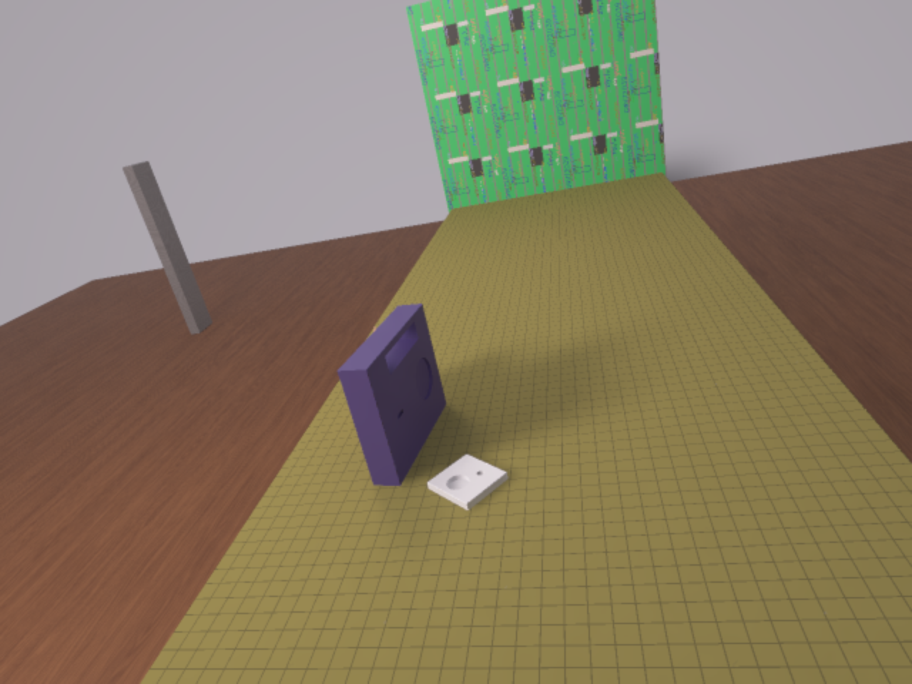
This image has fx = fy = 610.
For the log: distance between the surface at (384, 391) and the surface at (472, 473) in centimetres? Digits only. 13
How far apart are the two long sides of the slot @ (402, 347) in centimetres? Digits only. 2
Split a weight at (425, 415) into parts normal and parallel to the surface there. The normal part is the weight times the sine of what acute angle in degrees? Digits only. 0
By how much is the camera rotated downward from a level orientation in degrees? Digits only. 23
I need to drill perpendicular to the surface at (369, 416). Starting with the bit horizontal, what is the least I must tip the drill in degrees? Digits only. 0
